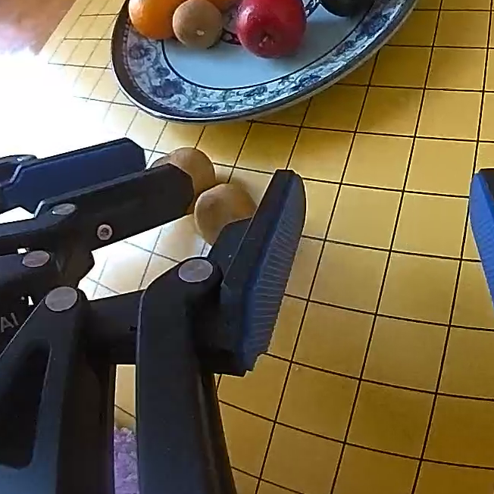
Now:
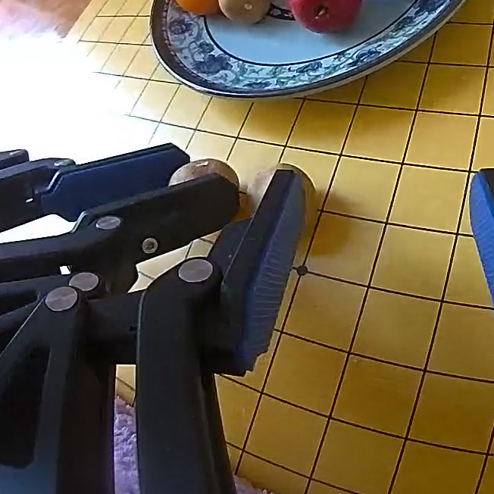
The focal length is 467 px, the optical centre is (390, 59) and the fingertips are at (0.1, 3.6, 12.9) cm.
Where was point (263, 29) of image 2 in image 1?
[214, 54]
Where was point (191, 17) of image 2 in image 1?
[149, 41]
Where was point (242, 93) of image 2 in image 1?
[194, 117]
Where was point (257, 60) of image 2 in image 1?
[209, 85]
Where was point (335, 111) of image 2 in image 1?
[280, 134]
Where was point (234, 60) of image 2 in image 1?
[187, 85]
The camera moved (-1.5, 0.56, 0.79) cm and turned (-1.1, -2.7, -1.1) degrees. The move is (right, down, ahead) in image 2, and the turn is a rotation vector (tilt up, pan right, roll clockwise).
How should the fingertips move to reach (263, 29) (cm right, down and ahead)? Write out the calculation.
In image 1: (214, 54)
Lens distortion: too large to triangulate
Depth by eye ~ 21.0 cm
Right of the camera ~ -5.9 cm
Down from the camera ~ -1.4 cm
From the fingertips = (right, down, depth) - fingertips = (-5.9, -1.4, 21.0) - (0.1, 3.6, 12.9) = (-6.0, -5.0, 8.1) cm
If I closed now, would that point be between the fingertips? no
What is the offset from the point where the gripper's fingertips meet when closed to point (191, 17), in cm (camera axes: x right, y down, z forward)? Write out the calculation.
In image 1: (149, 41)
Lens distortion: too large to triangulate
Depth by eye ~ 22.4 cm
Right of the camera ~ -10.2 cm
Down from the camera ~ -2.2 cm
From the fingertips = (right, down, depth) - fingertips = (-10.2, -2.2, 22.4) - (0.1, 3.6, 12.9) = (-10.3, -5.8, 9.5) cm
If I closed now, would that point be between the fingertips? no
